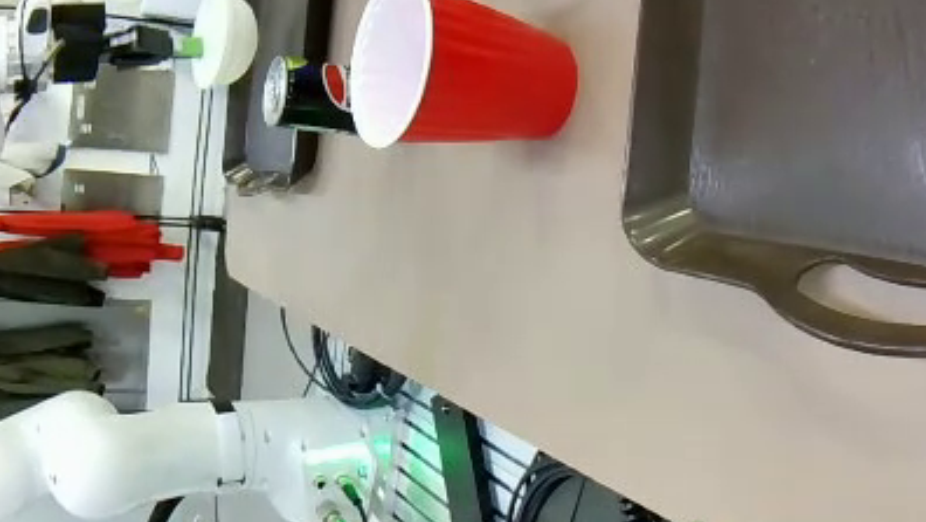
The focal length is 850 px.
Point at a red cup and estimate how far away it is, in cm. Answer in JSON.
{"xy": [450, 69], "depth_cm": 41.5}
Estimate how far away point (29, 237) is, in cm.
366.3
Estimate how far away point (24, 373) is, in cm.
387.7
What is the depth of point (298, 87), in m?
0.585
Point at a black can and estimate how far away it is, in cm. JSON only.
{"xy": [305, 92], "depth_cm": 58.9}
